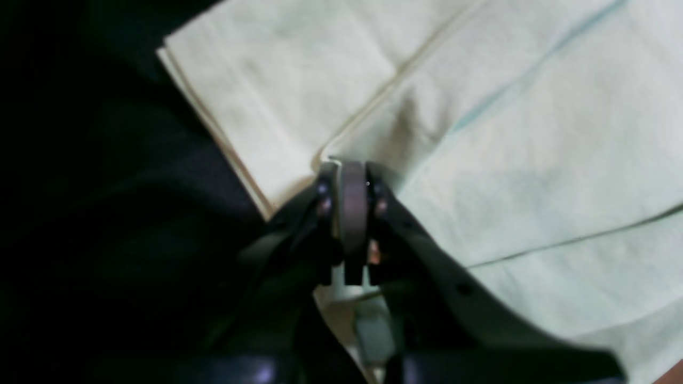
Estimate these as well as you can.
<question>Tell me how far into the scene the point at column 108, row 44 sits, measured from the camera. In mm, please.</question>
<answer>The camera is 124 mm from the point at column 108, row 44.</answer>
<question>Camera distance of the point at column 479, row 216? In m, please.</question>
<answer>Around 0.122 m.</answer>
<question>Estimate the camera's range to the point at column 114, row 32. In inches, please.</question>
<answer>4.8 in.</answer>
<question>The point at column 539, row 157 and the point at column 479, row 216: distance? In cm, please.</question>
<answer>It's about 3.4 cm.</answer>
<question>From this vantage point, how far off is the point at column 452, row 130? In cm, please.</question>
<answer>I'd say 12.0 cm.</answer>
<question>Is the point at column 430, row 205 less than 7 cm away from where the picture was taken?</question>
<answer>No.</answer>
